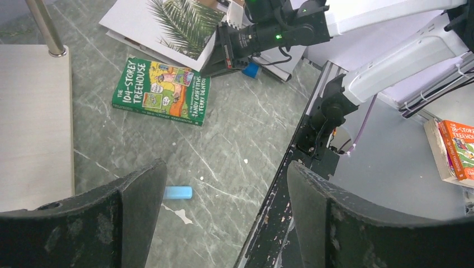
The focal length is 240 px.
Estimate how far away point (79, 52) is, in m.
0.561
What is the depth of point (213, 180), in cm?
49.8
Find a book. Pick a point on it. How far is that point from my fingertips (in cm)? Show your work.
Where the fingertips would meet: pixel (226, 163), depth ~ 14.9 cm
Book: pixel (162, 90), depth ~ 54.1 cm
Forward = object depth - fingertip depth = 54.1 - 14.9 = 39.2 cm
Right of the fingertips ~ -16.0 cm
Down from the fingertips ~ -11.8 cm
Straight-line distance = sqrt(forward**2 + right**2 + down**2) = sqrt(39.2**2 + (-16.0)**2 + (-11.8)**2) = 44.0 cm
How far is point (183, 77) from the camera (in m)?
0.565
